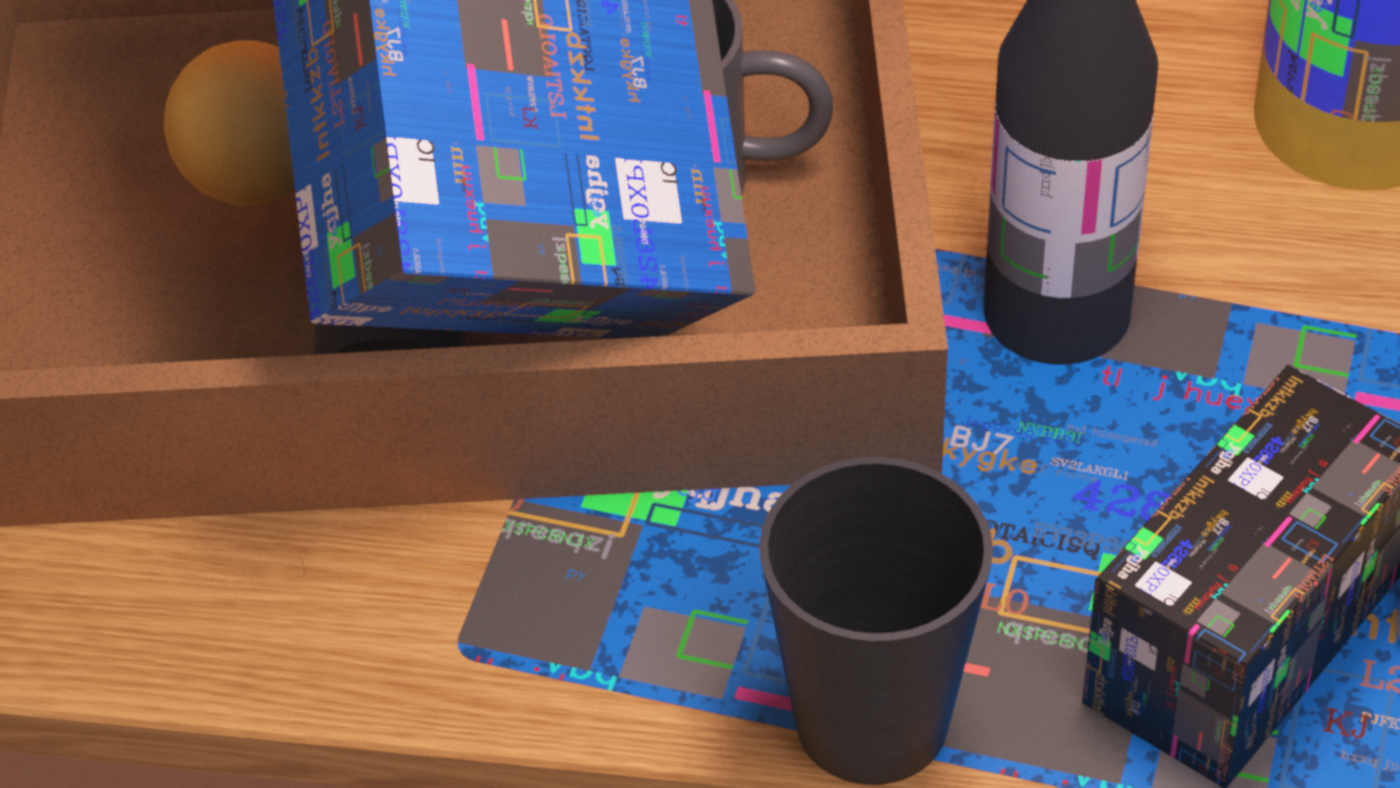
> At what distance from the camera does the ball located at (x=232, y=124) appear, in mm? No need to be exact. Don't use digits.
one thousand two hundred seventy-one millimetres
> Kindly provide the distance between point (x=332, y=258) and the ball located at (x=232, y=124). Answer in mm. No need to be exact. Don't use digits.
one hundred fifty millimetres
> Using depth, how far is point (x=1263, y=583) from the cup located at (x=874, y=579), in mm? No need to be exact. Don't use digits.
one hundred forty millimetres
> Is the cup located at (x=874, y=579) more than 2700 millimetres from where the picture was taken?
no
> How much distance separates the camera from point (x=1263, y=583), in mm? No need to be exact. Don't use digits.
one thousand one hundred eighteen millimetres
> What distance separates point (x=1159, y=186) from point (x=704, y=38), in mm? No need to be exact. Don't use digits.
two hundred thirty-seven millimetres
